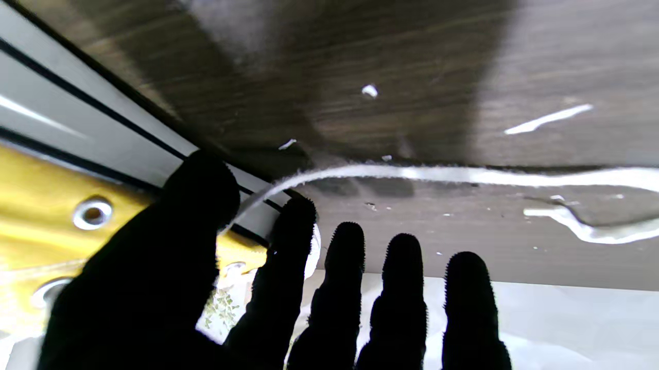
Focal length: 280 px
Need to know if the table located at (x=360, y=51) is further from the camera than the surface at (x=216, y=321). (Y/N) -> N.
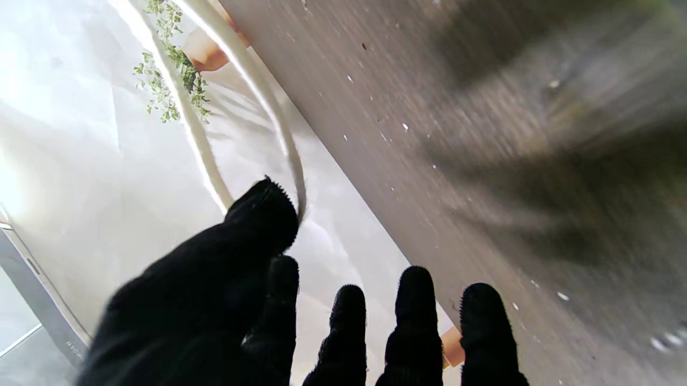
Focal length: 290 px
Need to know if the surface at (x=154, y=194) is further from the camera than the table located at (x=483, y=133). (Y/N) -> Y.
